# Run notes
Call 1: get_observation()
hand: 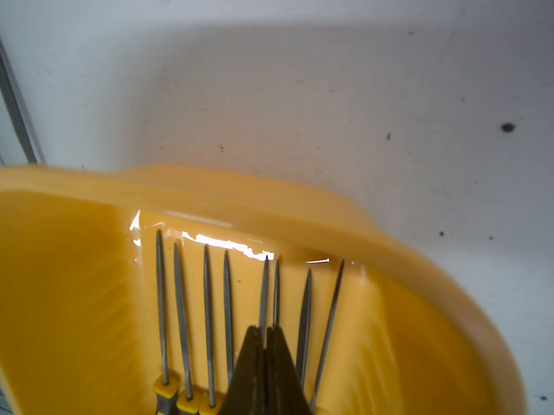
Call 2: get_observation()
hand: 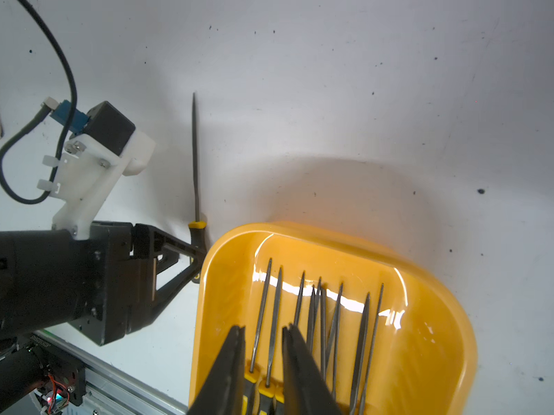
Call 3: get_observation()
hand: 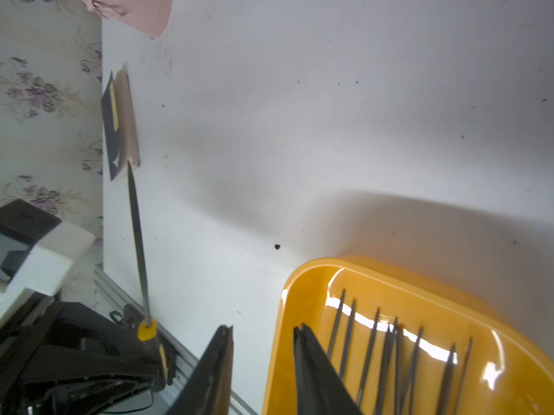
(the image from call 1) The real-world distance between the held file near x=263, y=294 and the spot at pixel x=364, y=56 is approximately one hundred ten millimetres.
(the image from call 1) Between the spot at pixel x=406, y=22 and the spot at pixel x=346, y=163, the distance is fifty millimetres.
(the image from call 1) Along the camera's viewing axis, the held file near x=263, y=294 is one hundred twenty-five millimetres out.
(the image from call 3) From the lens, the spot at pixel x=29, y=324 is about one hundred thirty-seven millimetres away.
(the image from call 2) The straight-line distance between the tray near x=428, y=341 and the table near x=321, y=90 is one hundred eighty-four millimetres.
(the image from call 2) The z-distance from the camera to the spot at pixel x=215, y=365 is seventy-two millimetres.
